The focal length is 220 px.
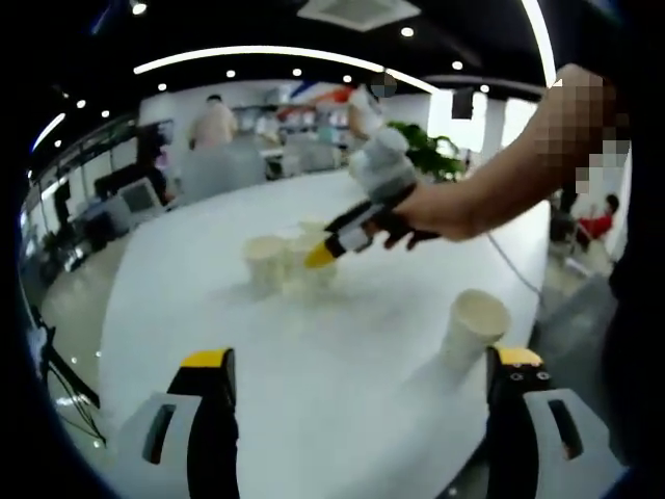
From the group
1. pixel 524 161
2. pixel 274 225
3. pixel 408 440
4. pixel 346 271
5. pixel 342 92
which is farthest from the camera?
pixel 342 92

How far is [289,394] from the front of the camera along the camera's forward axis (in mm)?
212

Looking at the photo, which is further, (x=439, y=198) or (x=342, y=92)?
(x=342, y=92)

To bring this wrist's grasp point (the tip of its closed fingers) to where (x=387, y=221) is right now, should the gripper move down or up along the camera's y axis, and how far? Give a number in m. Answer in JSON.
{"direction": "up", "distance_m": 0.089}

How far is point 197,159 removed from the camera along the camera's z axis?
790 mm

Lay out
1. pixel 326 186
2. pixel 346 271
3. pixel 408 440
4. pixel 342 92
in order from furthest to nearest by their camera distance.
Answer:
pixel 342 92, pixel 326 186, pixel 346 271, pixel 408 440

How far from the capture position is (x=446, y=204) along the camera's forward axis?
20.6 centimetres

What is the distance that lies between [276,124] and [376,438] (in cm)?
451.9

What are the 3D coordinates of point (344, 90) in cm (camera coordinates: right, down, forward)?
(-31.4, -455.3, 488.1)

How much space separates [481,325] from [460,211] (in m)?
0.12

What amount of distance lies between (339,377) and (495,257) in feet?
1.56

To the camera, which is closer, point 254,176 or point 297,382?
point 297,382

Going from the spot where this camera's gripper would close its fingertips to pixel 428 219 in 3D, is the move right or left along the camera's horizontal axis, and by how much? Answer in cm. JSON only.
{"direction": "right", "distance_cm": 7.9}

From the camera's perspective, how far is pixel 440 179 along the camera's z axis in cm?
77.8

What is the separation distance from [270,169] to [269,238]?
271.7 centimetres

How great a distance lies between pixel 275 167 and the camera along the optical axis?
2.61 meters

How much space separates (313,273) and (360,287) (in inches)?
3.73

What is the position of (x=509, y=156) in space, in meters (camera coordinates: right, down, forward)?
(0.145, -0.094, 0.156)

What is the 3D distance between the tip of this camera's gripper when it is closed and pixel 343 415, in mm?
142

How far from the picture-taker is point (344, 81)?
15.436ft

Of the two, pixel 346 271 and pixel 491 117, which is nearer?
pixel 346 271

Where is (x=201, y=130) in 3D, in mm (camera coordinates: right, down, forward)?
(-1543, -1251, 1538)

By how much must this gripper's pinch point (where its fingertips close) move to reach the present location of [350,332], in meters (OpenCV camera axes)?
(-0.005, 0.057, 0.176)

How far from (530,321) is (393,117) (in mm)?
7175

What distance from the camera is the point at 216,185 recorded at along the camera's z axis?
2.930 ft

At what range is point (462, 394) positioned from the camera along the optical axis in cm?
20.9

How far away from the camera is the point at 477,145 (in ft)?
14.84
